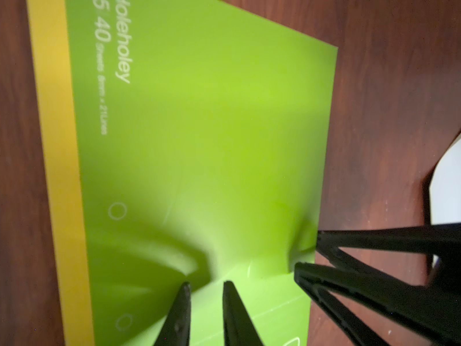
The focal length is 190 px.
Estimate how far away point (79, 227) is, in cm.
7.4
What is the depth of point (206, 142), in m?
0.09
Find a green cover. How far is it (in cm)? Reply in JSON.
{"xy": [205, 135], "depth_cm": 9.3}
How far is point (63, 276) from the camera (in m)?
0.07
